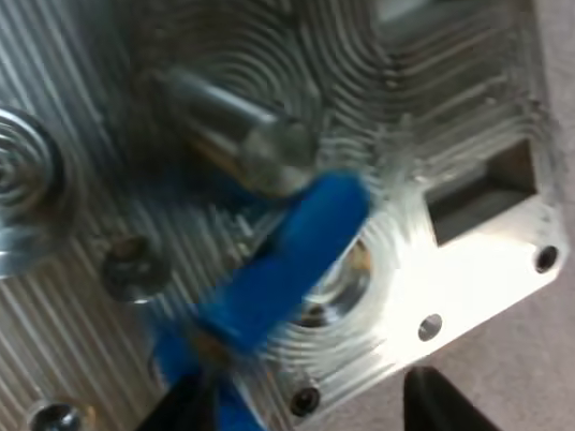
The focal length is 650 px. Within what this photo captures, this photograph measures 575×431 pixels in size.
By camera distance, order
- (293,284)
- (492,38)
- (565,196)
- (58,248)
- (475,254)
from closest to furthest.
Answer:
1. (293,284)
2. (58,248)
3. (492,38)
4. (475,254)
5. (565,196)

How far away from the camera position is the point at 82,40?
0.144 m

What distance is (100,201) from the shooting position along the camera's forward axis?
157 millimetres

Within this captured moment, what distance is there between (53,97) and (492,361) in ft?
0.812

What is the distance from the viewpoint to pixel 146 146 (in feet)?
0.515

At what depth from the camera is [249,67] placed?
160mm

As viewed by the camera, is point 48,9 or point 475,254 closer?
point 48,9

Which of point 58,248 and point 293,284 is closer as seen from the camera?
point 293,284

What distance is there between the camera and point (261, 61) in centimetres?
16.1

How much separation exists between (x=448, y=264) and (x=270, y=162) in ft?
0.336

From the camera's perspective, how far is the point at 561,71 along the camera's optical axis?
0.275 m

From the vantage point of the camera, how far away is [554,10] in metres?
0.263

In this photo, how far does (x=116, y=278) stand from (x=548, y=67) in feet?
0.654

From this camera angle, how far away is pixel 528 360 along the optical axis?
326mm

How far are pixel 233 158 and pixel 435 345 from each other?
0.399 ft

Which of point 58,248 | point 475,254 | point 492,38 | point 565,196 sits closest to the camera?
point 58,248

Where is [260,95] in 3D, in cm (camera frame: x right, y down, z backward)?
(-0.7, -3.0, -16.3)

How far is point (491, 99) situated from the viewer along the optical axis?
7.65 inches

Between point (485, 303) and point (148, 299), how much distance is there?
11.5cm

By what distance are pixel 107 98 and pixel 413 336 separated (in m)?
0.122

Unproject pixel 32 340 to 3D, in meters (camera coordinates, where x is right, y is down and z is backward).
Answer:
(-0.063, 0.031, -0.162)

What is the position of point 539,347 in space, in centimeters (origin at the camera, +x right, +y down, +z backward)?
(12.4, 6.6, -32.6)

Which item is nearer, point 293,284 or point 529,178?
point 293,284
